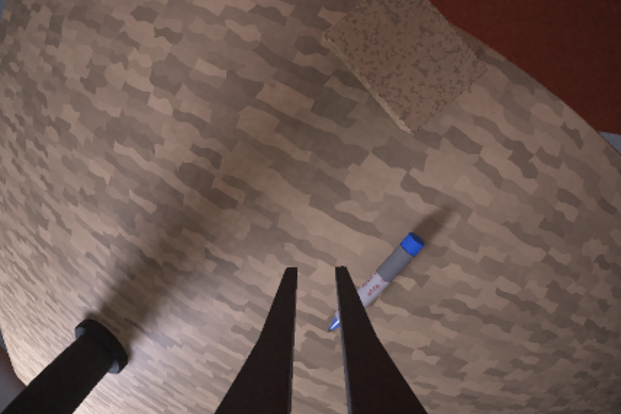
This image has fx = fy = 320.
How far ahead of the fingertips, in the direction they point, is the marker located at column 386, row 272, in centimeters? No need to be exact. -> 5 cm.
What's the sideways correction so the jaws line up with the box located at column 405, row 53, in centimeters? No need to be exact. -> Right 5 cm.
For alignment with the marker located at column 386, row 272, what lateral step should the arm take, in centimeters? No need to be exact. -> Right 6 cm.
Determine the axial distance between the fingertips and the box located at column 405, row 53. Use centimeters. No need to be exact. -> 2 cm.
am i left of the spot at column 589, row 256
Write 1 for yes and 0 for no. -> 1
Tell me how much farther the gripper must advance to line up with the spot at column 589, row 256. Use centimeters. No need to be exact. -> 3 cm.
